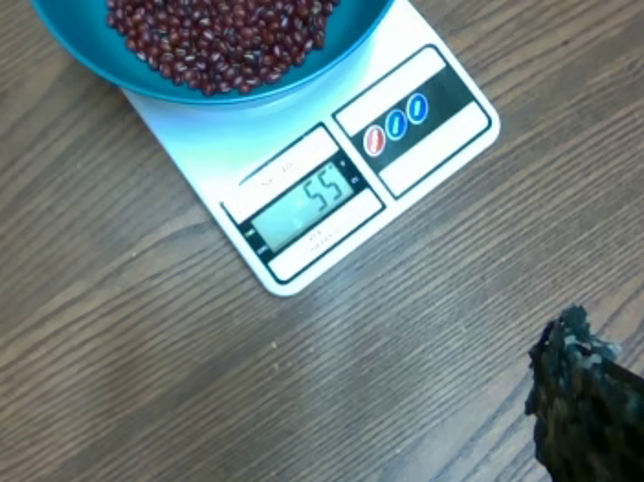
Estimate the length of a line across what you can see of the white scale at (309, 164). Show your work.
Real size ≈ 15.0 cm
Edges: (202, 199), (433, 33)
Size in the image = √((433 - 202)² + (199 - 33)²) = 284 px
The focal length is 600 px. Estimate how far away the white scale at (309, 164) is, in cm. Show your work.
Distance from the camera = focal length · real size / size in the image = 600 · 15.0 / 284 = 31.7 cm
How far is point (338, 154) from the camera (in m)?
0.308
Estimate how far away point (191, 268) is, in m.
0.318
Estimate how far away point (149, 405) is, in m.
0.305
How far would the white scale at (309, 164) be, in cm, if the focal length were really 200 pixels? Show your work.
Distance from the camera = focal length · real size / size in the image = 200 · 15.0 / 284 = 10.6 cm
